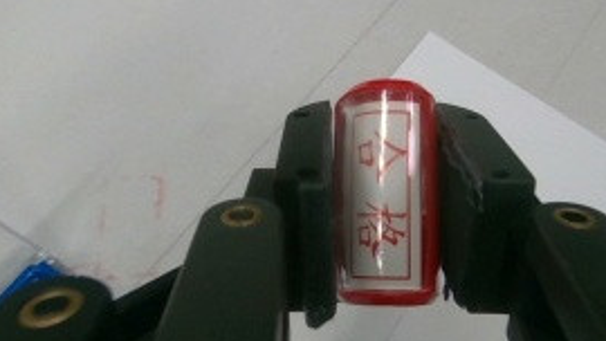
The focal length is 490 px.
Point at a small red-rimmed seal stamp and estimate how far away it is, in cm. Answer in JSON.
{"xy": [387, 196], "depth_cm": 10.0}
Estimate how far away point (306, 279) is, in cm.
8.9
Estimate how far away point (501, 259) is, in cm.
8.7
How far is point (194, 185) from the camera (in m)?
0.21
